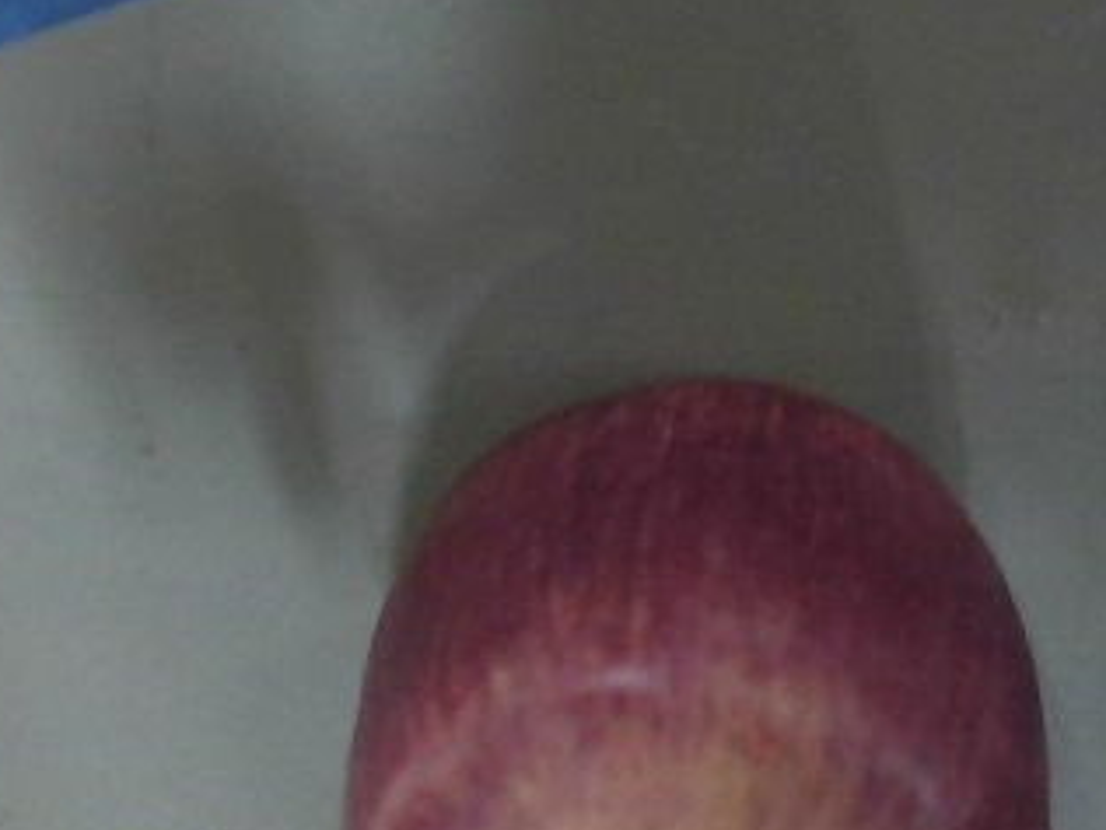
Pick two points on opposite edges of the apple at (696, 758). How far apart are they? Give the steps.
Physical span ≈ 6.6 cm
Endpoints: (351, 758), (1044, 758)
Apparent span = 1044 − 351 = 693 px
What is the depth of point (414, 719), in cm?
14.6
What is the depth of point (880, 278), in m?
0.18
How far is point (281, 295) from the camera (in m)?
0.18
